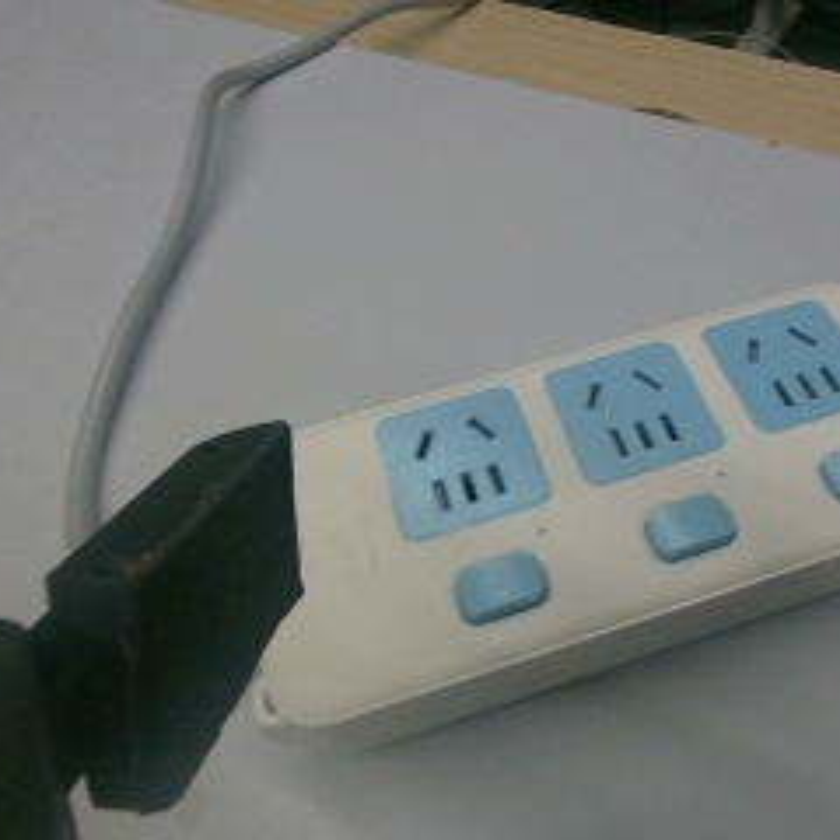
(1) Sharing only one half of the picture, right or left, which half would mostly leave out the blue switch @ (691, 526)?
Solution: left
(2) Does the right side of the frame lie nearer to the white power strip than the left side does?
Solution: yes
